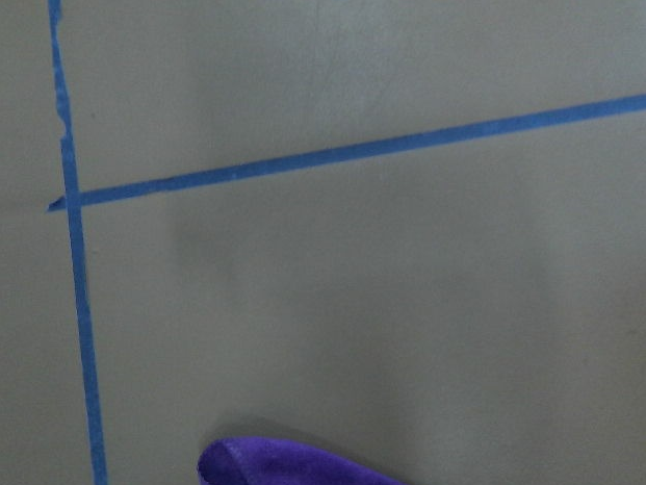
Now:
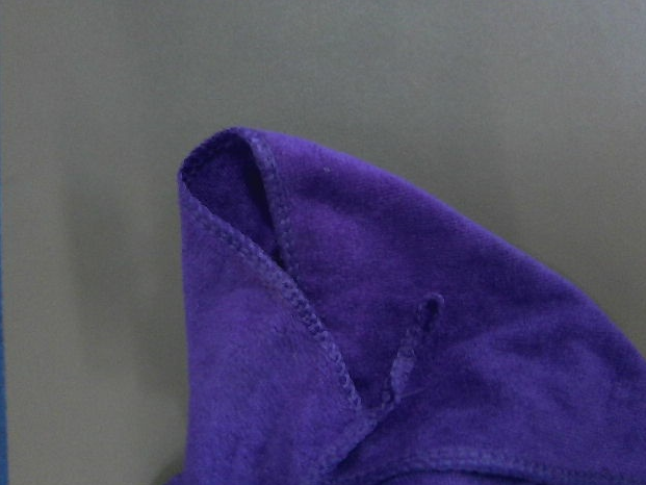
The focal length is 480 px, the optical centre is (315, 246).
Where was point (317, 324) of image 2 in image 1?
out of view
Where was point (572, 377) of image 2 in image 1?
out of view
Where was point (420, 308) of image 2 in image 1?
out of view
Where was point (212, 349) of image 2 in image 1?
out of view
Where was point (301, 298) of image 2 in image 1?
out of view
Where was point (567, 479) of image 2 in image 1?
out of view
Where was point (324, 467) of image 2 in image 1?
out of view
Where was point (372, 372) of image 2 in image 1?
out of view
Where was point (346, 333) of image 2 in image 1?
out of view
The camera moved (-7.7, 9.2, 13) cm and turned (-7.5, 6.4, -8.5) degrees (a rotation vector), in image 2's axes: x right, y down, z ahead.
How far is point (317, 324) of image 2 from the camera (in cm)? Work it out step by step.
In image 1: out of view, so can't triangulate
Depth: about 17.2 cm
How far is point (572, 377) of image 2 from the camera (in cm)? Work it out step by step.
In image 1: out of view, so can't triangulate
Depth: about 18.2 cm
